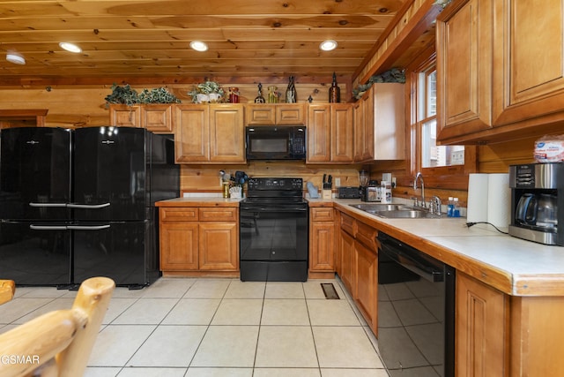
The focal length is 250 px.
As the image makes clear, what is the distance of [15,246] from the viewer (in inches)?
101

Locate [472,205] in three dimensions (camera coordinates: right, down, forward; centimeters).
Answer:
(101, 9, 132)

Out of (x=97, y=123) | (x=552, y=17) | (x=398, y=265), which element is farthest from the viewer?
(x=97, y=123)

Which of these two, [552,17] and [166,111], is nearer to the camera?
[552,17]

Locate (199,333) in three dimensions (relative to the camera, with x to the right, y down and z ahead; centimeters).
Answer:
(-60, 104, 181)

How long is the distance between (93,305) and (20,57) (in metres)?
4.06

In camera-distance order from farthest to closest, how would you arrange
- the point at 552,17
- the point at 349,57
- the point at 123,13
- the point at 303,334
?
1. the point at 349,57
2. the point at 123,13
3. the point at 303,334
4. the point at 552,17

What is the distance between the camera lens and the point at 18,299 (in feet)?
7.64

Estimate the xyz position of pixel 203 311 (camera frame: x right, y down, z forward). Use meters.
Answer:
(-0.67, 1.03, 2.12)

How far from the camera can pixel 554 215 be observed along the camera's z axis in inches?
36.1

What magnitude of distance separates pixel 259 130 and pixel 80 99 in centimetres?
265

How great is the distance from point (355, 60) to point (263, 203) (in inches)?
78.1

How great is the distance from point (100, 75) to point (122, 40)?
3.77 feet

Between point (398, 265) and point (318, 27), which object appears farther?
point (318, 27)

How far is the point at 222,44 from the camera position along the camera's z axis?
2633 millimetres

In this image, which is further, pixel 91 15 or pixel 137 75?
pixel 137 75

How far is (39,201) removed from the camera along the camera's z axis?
2.53 metres

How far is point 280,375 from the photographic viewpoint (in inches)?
56.1

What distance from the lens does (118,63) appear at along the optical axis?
3039 mm

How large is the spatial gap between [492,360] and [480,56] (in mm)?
1212

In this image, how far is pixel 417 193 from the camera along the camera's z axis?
7.44 ft

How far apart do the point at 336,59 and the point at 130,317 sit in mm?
3279

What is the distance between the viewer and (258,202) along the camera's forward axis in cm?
278
